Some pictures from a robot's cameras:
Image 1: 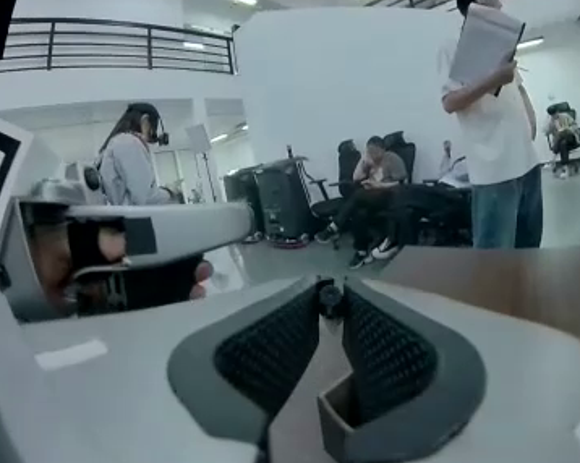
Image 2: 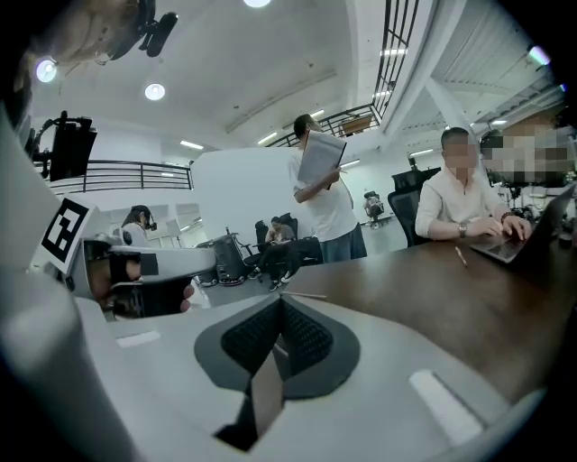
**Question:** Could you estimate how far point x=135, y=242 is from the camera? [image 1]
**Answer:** about 0.12 m

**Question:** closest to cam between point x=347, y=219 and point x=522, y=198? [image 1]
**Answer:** point x=522, y=198

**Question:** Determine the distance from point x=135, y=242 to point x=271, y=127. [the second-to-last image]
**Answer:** about 3.51 m

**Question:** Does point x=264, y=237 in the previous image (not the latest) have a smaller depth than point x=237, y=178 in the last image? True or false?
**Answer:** false

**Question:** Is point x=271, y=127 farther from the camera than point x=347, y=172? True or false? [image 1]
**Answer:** true

